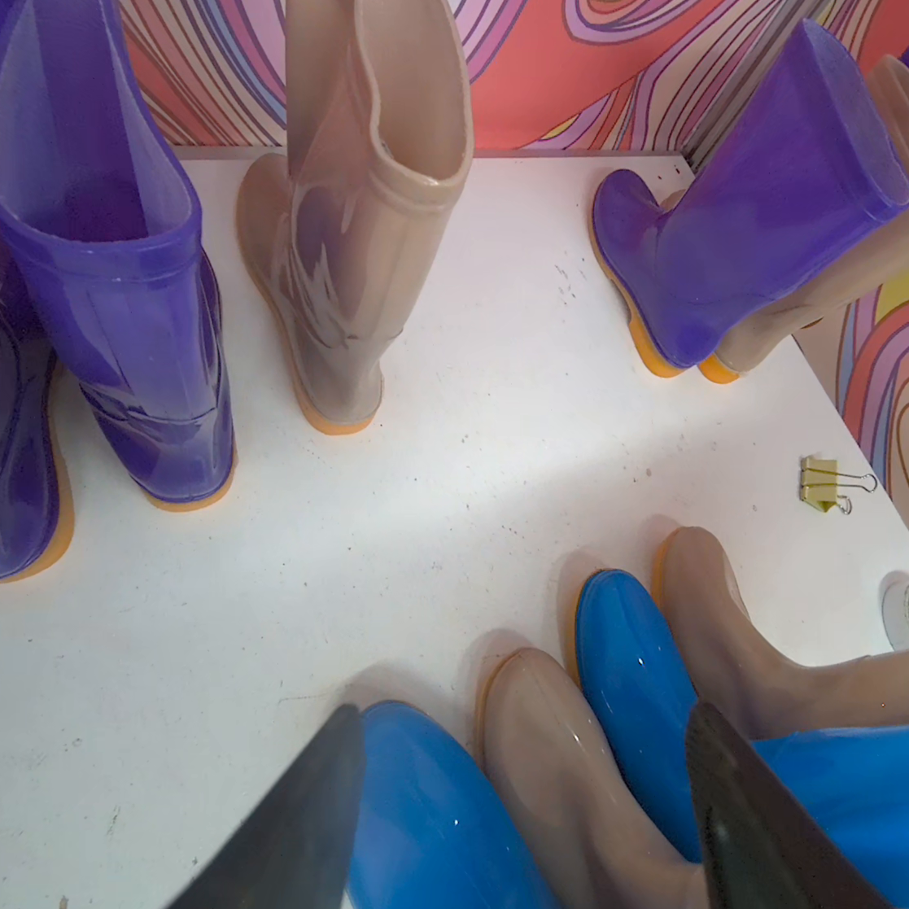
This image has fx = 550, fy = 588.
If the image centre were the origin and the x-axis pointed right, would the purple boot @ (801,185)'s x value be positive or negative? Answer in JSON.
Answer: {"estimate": "positive"}
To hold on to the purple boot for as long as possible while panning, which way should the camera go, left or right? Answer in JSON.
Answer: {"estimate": "right"}
